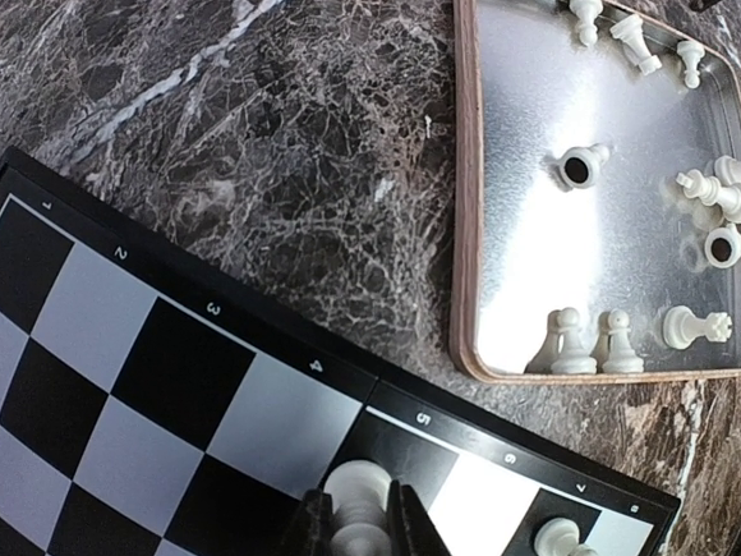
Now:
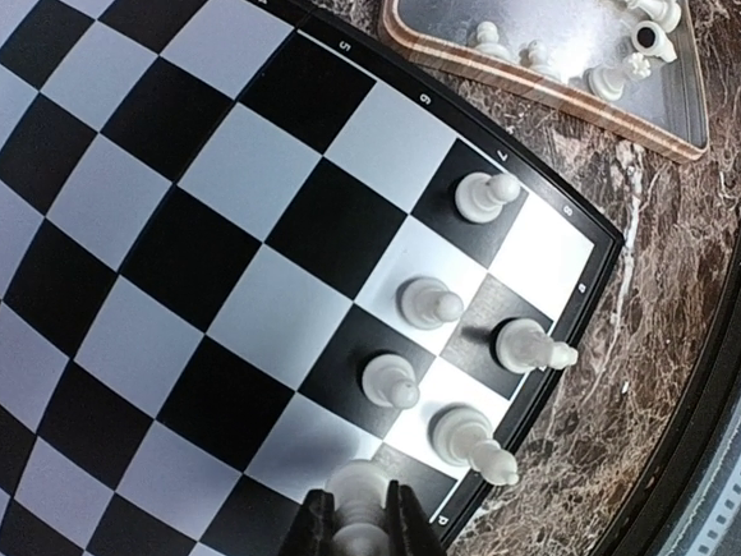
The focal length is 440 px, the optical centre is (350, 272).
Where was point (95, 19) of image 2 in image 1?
[107, 393]
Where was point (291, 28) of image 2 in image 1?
[359, 406]
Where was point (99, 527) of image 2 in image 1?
out of view
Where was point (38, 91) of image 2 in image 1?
[71, 479]
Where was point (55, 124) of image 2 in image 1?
[107, 522]
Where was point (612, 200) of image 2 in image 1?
[673, 448]
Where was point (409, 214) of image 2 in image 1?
out of view
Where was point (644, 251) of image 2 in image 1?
[696, 478]
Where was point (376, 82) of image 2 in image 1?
[459, 455]
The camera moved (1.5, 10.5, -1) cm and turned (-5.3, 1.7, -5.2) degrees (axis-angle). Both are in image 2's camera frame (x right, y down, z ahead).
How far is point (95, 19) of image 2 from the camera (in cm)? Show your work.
Same point in image 1: (107, 393)
Lens distortion: too large to triangulate
Depth ≈ 11.7 cm
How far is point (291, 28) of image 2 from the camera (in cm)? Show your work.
Same point in image 1: (359, 406)
Lens distortion: too large to triangulate
Depth ≈ 12.8 cm
